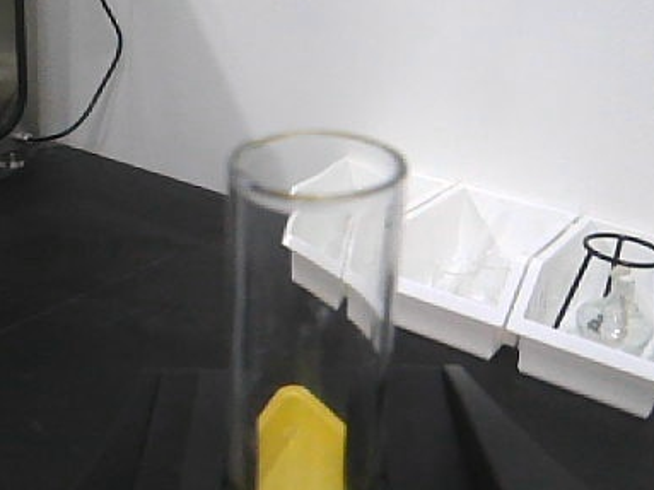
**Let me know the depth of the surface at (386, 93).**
about 1.114 metres

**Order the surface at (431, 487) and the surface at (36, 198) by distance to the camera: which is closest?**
the surface at (431, 487)

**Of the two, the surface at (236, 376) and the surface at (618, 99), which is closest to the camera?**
the surface at (236, 376)

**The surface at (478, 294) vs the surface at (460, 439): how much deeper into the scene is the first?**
about 0.943 metres

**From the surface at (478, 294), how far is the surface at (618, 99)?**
about 0.278 metres

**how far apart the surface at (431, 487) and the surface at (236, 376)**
about 0.027 metres

